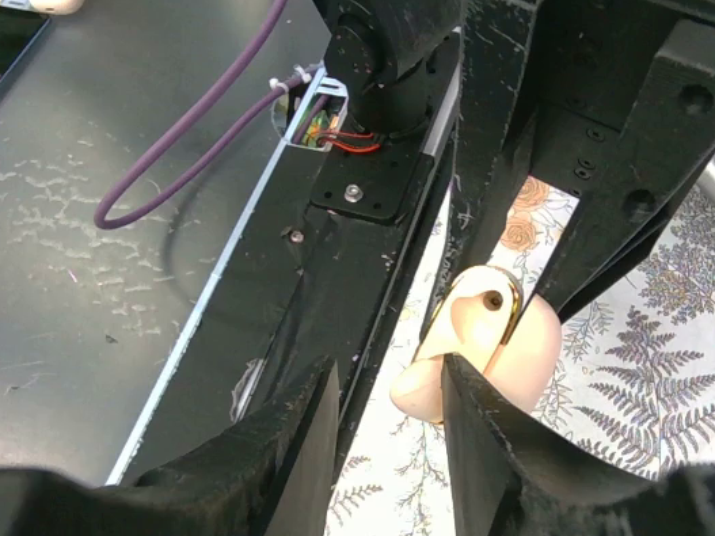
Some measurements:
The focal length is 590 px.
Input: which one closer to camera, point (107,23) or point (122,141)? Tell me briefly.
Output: Closer: point (122,141)
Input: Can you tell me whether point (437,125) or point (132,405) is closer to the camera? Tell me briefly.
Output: It's point (132,405).
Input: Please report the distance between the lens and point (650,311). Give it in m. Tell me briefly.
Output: Maybe 0.383m.
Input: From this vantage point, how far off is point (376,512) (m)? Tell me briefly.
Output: The depth is 0.353m.
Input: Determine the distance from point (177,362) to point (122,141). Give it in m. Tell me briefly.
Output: The distance is about 0.222m.
